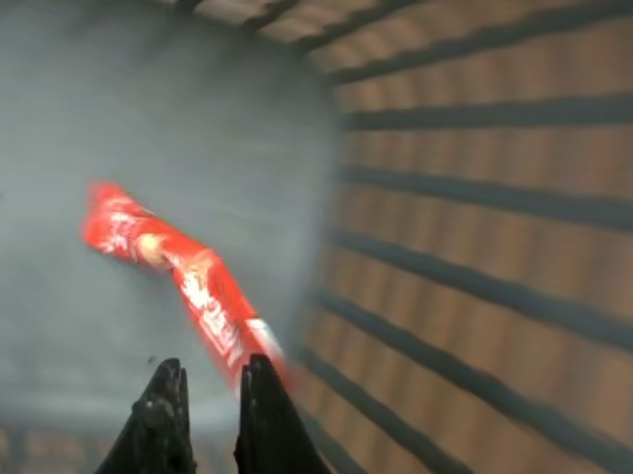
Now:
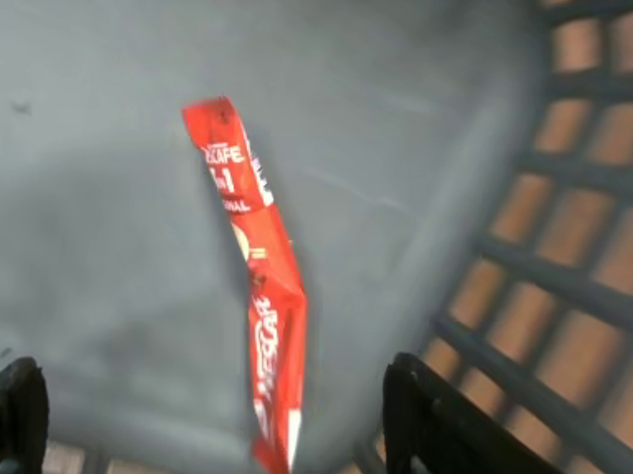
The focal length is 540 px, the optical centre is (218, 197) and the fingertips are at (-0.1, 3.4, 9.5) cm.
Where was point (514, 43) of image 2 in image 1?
[316, 100]
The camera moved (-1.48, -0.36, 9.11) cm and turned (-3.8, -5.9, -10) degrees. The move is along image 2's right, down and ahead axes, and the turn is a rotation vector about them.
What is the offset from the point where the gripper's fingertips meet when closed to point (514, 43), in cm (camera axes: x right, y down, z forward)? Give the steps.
In image 1: (316, 100)
Lens distortion: small
With the camera's turn undone = (316, 100) rotated by (3.8, 5.9, 10) degrees = (396, 84)
Disparity in x = 396 − 514 = -118 px
Pixels from centre = 396 − 218 = 178 px
Depth = (focal length × move right − pixels from centre × move ahead) / disparity = (540 × (-1.48) − 178 × 9.11) / (-118) = (-799.2 − 1621.58) / (-118) = -2420.78 / (-118) = 20.5 cm
Right of the camera ≈ 11.4 cm
Down from the camera ≈ -5.9 cm
Offset = (right, down, depth) − fingertips = (11.4, -5.9, 20.5) − (-0.1, 3.4, 9.5) = (11.5, -9.3, 11.0) cm
Between the fingers? no
